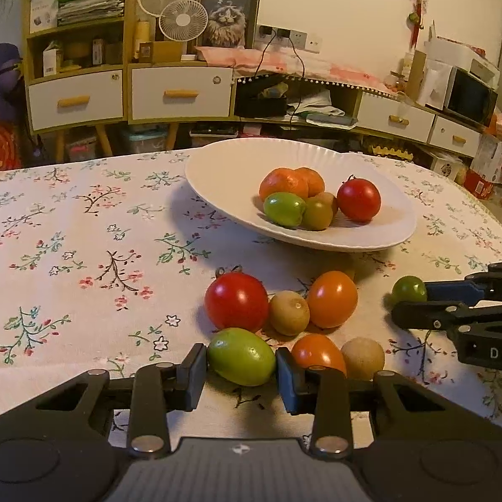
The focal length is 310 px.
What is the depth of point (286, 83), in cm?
102.0
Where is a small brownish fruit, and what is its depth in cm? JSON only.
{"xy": [288, 312], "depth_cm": 17.7}
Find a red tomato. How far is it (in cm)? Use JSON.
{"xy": [236, 301], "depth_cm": 17.0}
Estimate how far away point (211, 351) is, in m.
0.149
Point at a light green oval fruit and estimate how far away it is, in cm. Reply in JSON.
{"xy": [241, 356], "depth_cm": 14.1}
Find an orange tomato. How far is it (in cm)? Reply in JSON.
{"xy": [332, 299], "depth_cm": 18.0}
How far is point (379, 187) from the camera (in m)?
0.290
